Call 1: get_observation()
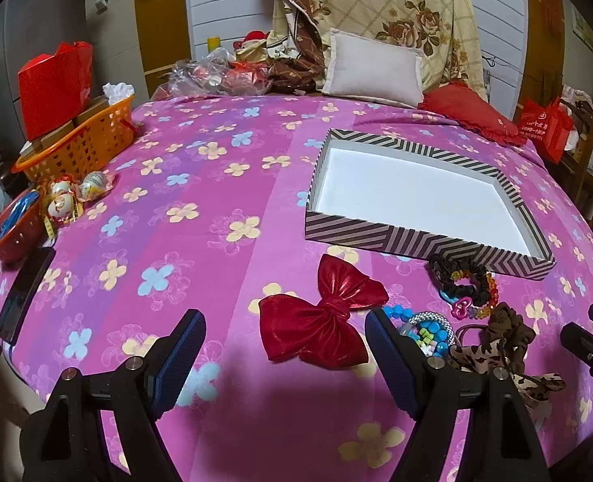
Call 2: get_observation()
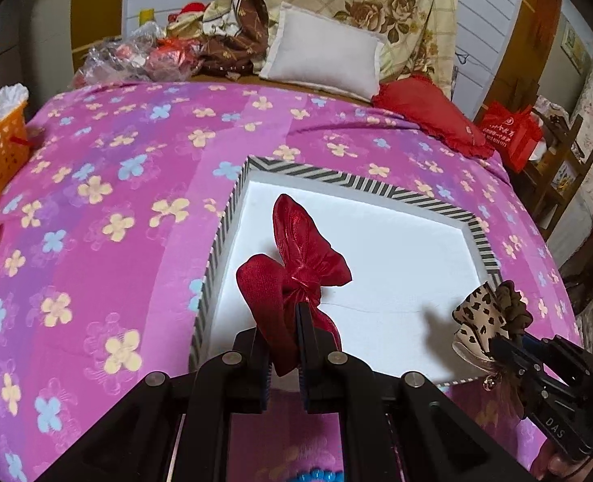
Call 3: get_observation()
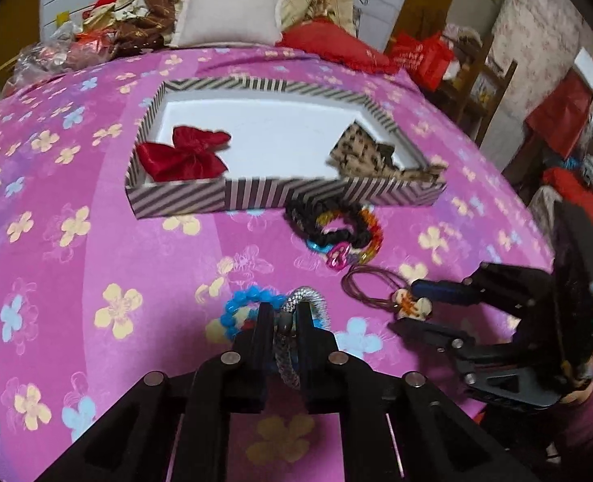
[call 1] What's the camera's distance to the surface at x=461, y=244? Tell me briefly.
Close to 20.0 centimeters.

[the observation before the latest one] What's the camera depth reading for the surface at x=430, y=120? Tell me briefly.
Around 57.4 centimeters.

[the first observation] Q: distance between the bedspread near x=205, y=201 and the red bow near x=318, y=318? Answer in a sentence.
It comes to 21.0 centimeters.

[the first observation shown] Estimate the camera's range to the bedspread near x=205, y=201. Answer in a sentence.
That's 29.7 centimeters.

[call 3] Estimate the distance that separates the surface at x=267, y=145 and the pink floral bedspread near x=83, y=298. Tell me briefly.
23.5 centimeters

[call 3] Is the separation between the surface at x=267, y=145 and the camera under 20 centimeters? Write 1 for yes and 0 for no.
0

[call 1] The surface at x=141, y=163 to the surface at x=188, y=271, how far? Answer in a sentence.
They're about 28.9 centimeters apart.

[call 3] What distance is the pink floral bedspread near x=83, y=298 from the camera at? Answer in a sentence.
It's 12.7 centimeters away.

